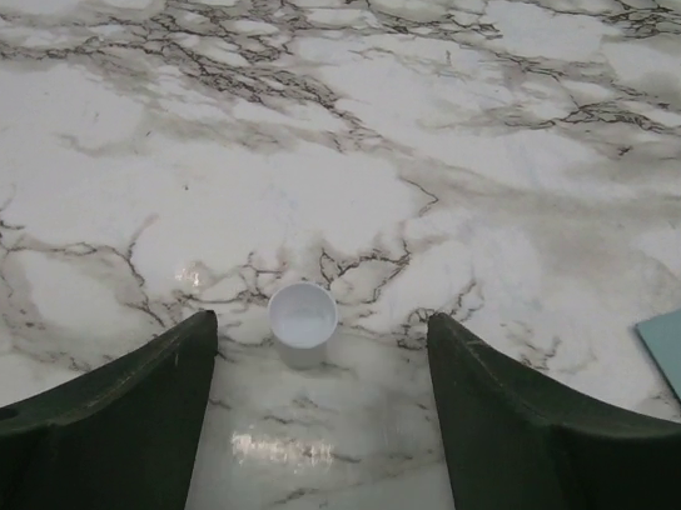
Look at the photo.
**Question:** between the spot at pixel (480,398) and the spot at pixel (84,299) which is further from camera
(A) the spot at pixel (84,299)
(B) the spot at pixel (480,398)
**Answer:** (A) the spot at pixel (84,299)

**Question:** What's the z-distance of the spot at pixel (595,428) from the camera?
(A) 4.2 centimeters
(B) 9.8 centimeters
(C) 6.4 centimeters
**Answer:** (C) 6.4 centimeters

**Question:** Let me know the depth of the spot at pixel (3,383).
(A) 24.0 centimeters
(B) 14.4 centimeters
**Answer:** (B) 14.4 centimeters

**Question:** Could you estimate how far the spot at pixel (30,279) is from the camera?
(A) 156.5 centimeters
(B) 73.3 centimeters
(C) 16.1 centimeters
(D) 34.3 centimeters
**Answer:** (C) 16.1 centimeters

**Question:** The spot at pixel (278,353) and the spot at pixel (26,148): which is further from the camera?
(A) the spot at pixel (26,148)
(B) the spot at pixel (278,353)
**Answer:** (A) the spot at pixel (26,148)

